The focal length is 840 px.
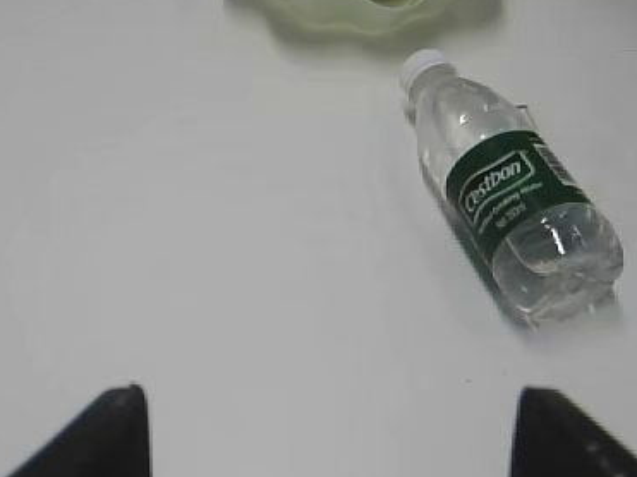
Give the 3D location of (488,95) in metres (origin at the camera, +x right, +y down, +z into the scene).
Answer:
(0.092, -0.078, 0.457)

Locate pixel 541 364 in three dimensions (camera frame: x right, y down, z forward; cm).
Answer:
(10.5, 6.0, 40.3)

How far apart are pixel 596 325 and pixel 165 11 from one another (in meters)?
0.368

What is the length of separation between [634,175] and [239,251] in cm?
22.7

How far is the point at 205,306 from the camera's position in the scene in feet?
1.414

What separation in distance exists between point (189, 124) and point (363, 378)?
0.209 metres

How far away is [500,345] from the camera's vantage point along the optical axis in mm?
411

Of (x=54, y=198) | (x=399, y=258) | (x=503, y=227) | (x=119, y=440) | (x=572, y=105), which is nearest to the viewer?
(x=119, y=440)

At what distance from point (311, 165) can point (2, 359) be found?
19.9 cm

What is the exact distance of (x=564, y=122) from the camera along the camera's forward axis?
1.677 feet

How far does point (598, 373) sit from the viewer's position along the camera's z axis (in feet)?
1.310

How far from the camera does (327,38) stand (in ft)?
1.880

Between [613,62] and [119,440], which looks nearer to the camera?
[119,440]

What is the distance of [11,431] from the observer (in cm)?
38.8

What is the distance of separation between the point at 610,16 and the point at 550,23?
42 millimetres

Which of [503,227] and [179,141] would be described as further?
[179,141]

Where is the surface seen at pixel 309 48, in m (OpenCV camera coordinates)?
(-0.006, -0.128, 0.567)

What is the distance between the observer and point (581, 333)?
0.414 metres

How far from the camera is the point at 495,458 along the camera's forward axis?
1.223 ft

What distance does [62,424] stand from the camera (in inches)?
15.34

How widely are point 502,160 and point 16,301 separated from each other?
0.257 meters

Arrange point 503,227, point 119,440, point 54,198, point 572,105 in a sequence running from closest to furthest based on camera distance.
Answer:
1. point 119,440
2. point 503,227
3. point 54,198
4. point 572,105

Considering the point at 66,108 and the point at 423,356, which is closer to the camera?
the point at 423,356
